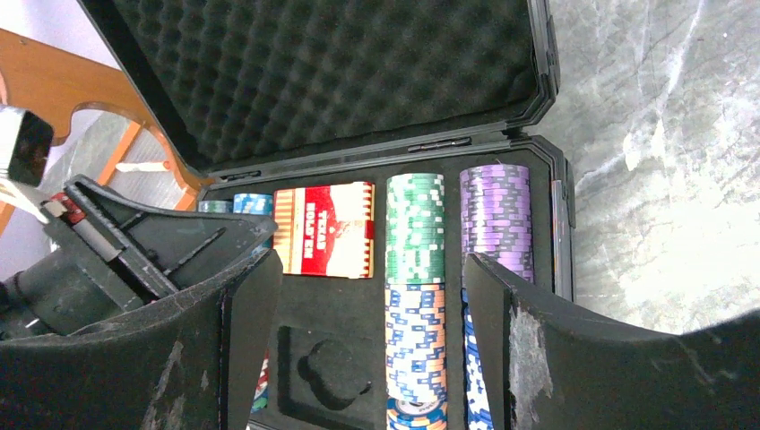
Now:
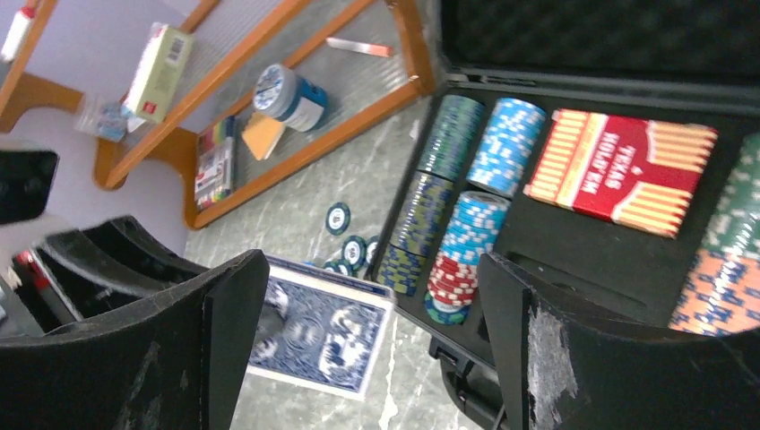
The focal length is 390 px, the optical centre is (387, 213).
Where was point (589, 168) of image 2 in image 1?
[304, 237]
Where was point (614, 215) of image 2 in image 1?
[327, 272]
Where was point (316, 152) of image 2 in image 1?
hidden
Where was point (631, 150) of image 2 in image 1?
[325, 213]
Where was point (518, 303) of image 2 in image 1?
on the gripper
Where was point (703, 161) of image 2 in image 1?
[368, 210]
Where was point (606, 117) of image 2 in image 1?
[304, 190]
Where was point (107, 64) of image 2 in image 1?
out of view
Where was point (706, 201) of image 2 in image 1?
[381, 240]
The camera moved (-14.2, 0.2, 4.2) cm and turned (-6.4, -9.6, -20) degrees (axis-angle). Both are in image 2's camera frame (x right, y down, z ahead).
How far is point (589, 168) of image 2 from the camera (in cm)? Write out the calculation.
Same point in image 1: (304, 237)
Lens distortion: small
With the camera's turn undone = (304, 237) rotated by (6.4, 9.6, 20) degrees = (374, 176)
Shift in x = 374 - 589 = -215 px
Pixels from centre = 374 - 387 = -13 px
Depth = (focal length · move right - pixels from centre · move ahead) / shift = (390 · (-14.2) - (-13) · 4.2) / (-215) = (-5538 - (-54.6)) / (-215) = -5483.4 / (-215) = 25.5 cm
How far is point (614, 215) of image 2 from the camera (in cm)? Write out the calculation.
Same point in image 1: (327, 272)
Lens distortion: small
With the camera's turn undone = (327, 272) rotated by (6.4, 9.6, 20) degrees = (383, 216)
Shift in x = 383 - 614 = -231 px
Pixels from centre = 383 - 387 = -4 px
Depth = (focal length · move right - pixels from centre · move ahead) / shift = (390 · (-14.2) - (-4) · 4.2) / (-231) = (-5538 - (-16.8)) / (-231) = -5521.2 / (-231) = 23.9 cm
